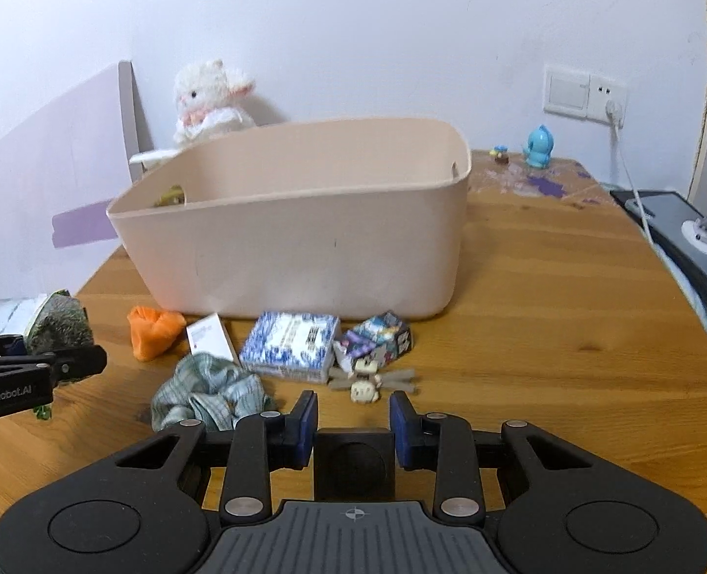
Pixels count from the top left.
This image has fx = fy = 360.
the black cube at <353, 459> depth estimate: 10.7 cm
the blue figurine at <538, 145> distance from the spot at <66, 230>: 105.3 cm
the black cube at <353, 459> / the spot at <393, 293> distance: 16.0 cm
